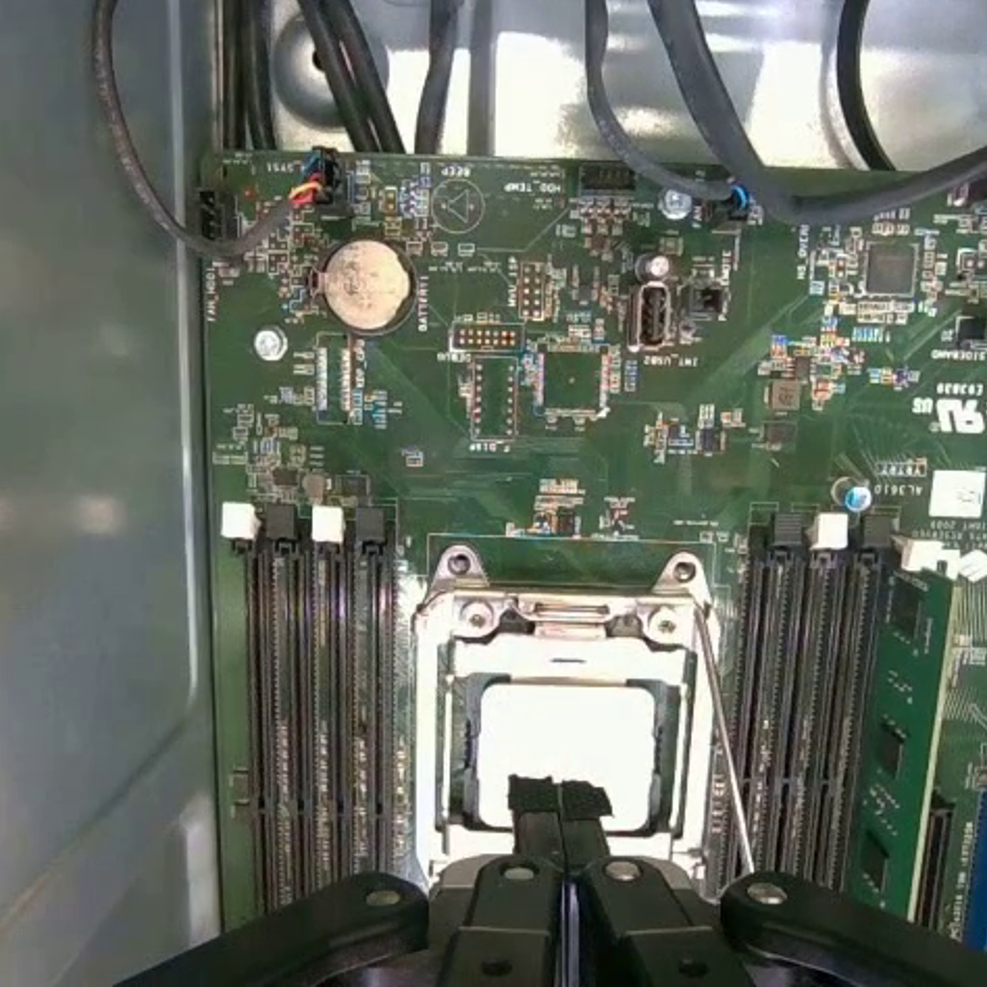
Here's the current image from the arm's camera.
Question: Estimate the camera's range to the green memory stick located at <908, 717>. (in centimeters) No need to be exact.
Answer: Looks like 19 centimeters.

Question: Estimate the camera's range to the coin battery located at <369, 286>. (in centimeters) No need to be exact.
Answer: Looks like 19 centimeters.

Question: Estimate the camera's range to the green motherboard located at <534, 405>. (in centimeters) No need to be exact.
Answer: Looks like 20 centimeters.

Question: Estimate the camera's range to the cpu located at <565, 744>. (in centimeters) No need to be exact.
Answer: Looks like 21 centimeters.

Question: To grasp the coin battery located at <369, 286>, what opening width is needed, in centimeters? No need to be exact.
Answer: About 2 centimeters, judging by the image.

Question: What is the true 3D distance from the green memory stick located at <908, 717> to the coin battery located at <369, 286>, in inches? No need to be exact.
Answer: My estimate is 6 inches.

